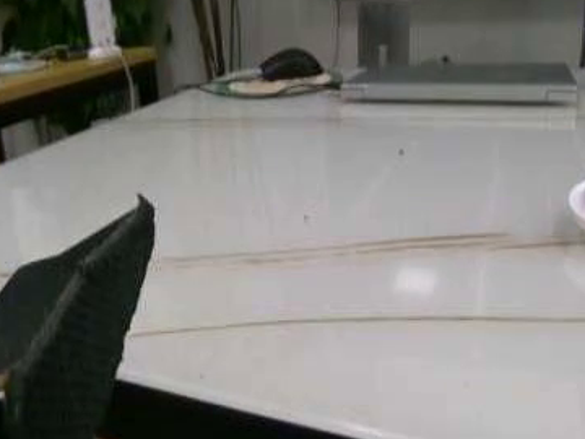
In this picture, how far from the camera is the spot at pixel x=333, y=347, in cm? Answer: around 26.8 cm
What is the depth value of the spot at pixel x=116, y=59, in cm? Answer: around 166.8 cm
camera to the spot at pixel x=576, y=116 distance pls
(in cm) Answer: around 56.5 cm
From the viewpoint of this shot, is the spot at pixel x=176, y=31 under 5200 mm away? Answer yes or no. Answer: yes
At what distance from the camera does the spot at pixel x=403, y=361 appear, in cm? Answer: around 25.2 cm
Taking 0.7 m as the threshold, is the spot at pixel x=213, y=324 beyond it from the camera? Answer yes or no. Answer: no
